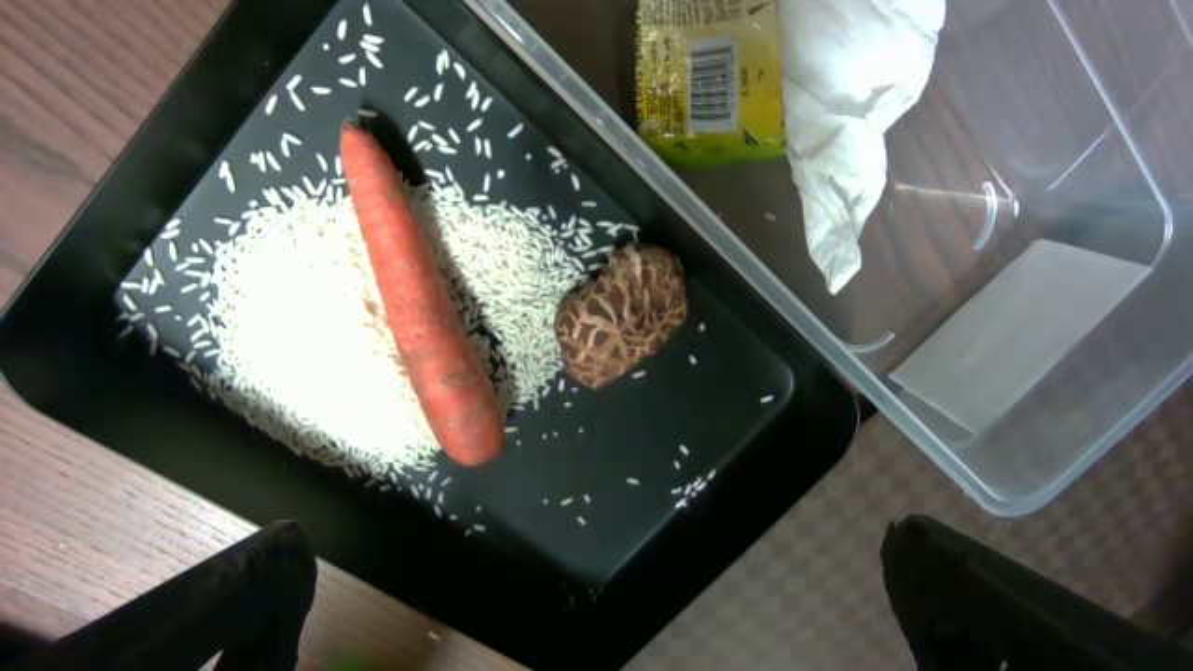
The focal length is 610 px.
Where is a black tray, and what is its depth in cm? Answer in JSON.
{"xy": [562, 589], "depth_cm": 30.9}
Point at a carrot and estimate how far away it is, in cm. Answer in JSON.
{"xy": [450, 381], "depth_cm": 22.9}
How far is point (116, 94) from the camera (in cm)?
20.5
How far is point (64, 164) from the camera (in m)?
0.21
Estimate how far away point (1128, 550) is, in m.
0.38
